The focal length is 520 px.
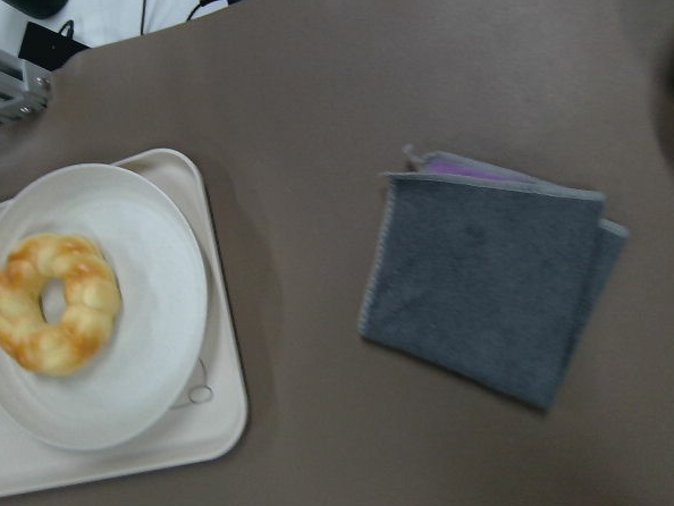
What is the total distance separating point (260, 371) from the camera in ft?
1.169

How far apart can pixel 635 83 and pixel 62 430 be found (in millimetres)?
437

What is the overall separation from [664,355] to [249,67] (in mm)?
322

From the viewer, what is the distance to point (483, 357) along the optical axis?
31.2 centimetres

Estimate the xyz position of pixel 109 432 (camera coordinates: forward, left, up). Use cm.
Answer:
(36.3, 15.7, -12.4)

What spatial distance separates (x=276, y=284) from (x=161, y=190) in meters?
0.112

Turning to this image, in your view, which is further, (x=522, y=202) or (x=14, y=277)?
(x=14, y=277)

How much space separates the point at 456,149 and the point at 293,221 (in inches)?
4.62

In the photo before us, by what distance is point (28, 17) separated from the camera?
0.541 meters

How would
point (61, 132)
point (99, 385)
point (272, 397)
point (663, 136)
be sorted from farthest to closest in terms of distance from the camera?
1. point (61, 132)
2. point (99, 385)
3. point (272, 397)
4. point (663, 136)

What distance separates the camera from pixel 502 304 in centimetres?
31.0

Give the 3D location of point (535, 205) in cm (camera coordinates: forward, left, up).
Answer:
(30.4, -11.5, 2.7)

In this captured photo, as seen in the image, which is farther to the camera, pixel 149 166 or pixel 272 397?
pixel 149 166

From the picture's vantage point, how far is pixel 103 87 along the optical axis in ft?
1.332

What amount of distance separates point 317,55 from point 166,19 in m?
0.220

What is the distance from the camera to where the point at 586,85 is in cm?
31.1

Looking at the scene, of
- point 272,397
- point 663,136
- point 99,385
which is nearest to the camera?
point 663,136

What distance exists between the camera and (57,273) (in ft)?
1.185

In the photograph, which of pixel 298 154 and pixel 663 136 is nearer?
pixel 663 136

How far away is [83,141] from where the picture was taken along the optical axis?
1.338ft

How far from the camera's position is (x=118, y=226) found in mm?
382

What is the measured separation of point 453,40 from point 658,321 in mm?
209

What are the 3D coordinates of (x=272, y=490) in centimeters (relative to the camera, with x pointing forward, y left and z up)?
(34.9, 4.2, -15.7)
